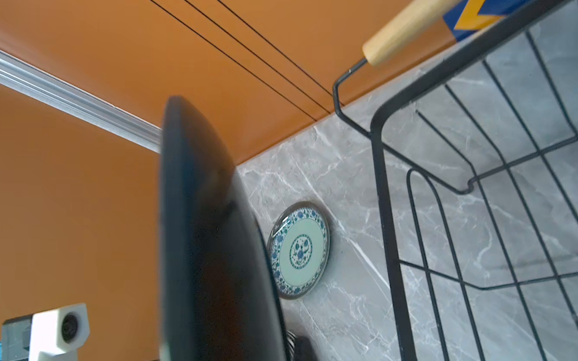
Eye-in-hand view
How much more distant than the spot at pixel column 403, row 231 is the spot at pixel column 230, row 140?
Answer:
36.5 centimeters
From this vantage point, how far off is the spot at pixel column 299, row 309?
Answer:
44.2 centimeters
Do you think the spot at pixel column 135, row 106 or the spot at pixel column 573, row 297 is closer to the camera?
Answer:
the spot at pixel column 573, row 297
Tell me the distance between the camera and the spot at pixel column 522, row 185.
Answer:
28.6 centimeters
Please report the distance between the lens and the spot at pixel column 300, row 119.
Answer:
62.0 centimeters
